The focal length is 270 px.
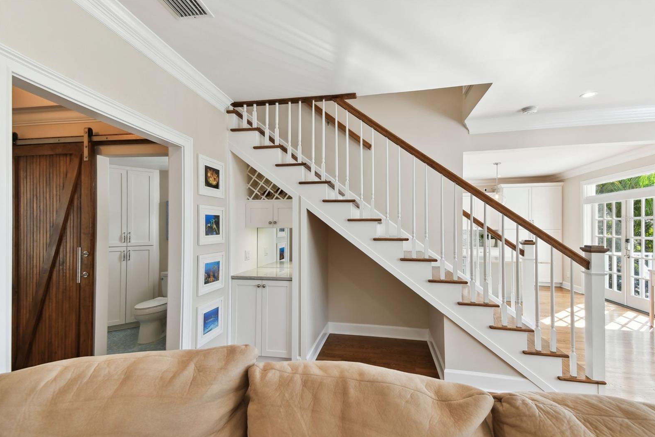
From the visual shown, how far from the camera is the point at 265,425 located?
798 millimetres

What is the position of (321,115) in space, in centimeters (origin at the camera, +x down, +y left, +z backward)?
(-123, 7, -328)

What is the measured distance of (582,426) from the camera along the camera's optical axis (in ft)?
2.25

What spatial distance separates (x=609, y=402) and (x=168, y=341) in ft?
8.13

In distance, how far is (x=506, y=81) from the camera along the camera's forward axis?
2280mm

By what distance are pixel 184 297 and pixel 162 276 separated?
1.98m

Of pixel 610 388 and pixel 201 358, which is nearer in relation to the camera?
pixel 201 358

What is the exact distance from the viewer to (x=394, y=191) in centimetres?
325

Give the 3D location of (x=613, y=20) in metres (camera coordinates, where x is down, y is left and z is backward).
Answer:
(-1.18, -1.70, -1.61)

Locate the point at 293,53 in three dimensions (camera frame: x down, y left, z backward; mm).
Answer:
(-1195, 245, -1971)

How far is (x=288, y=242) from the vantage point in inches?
136

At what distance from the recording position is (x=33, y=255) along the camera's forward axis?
2.30 metres

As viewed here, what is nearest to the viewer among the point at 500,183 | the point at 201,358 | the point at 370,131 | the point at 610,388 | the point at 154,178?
the point at 201,358

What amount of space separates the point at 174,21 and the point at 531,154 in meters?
4.96

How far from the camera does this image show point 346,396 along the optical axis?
80cm

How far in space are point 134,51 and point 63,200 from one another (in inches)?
59.3

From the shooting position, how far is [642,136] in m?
2.76

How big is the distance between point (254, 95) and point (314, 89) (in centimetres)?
60

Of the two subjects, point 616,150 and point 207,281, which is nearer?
point 207,281

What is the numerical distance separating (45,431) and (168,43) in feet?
6.95

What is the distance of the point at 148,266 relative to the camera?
383cm

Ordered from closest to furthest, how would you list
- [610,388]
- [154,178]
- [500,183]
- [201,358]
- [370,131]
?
1. [201,358]
2. [610,388]
3. [370,131]
4. [154,178]
5. [500,183]
